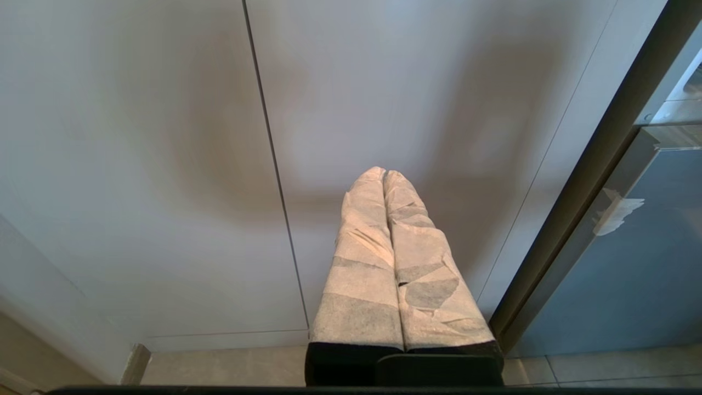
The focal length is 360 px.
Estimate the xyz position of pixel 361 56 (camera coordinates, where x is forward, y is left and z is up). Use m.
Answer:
(0.460, -0.014, 0.186)

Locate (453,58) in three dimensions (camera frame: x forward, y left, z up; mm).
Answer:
(476, -138, 190)

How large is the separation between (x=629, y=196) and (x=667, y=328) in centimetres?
66.5

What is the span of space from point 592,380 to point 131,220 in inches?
48.25

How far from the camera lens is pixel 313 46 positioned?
0.445 metres

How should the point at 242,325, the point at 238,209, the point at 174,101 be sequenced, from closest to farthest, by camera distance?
the point at 174,101
the point at 238,209
the point at 242,325

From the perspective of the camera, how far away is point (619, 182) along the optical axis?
58.2 cm

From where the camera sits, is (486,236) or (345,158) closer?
(345,158)

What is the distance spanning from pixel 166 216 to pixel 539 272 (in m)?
0.802

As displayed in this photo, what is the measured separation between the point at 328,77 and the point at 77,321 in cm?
72.6

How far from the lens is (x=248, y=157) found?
0.553 m

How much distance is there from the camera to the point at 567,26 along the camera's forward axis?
0.458 meters

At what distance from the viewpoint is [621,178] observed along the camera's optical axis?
1.894 feet

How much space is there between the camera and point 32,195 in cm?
56.2

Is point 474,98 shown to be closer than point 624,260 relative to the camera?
Yes

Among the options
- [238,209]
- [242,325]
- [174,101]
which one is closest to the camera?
[174,101]

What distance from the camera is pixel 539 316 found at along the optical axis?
854 mm

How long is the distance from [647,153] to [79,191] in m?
0.881

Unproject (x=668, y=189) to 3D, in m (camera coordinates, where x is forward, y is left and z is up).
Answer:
(0.563, -0.510, 0.017)

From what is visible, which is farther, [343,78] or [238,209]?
[238,209]

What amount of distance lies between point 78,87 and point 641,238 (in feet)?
3.064

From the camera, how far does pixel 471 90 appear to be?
51.0 centimetres

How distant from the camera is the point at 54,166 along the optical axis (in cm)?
53.0
